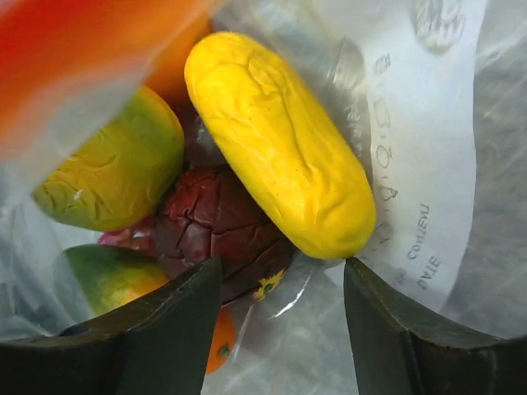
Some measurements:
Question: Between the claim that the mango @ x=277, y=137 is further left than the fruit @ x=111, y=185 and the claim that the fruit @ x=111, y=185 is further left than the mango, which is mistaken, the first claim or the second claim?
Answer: the first claim

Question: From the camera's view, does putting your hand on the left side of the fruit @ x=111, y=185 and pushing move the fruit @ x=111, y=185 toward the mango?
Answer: yes

